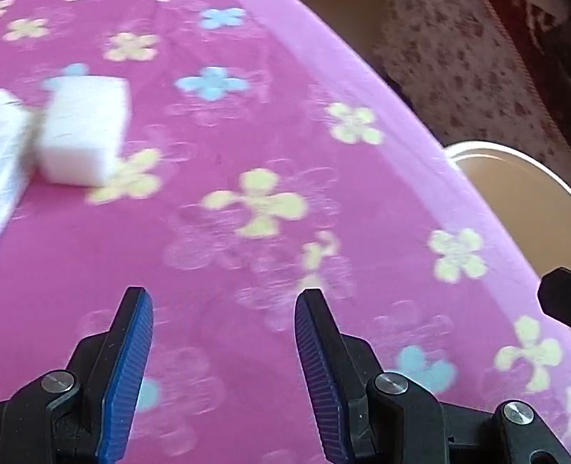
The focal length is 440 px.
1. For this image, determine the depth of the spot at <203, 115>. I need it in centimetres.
approx. 25.4 cm
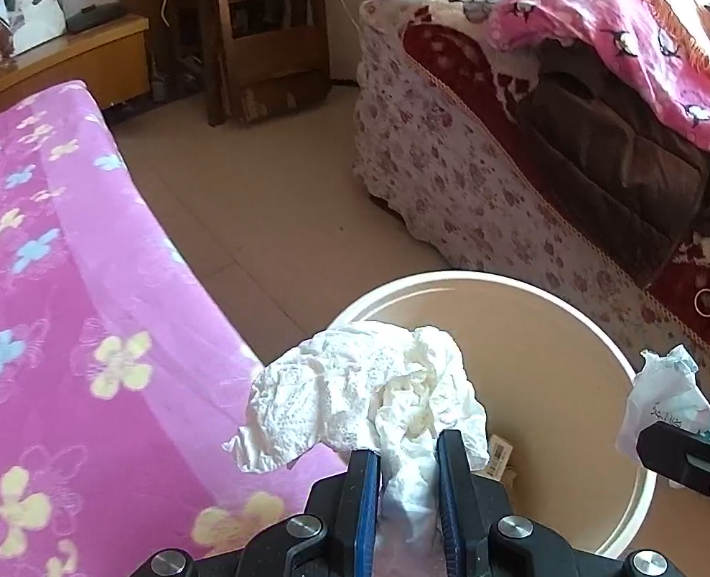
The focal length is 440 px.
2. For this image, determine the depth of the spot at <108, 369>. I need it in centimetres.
approx. 19.7 cm
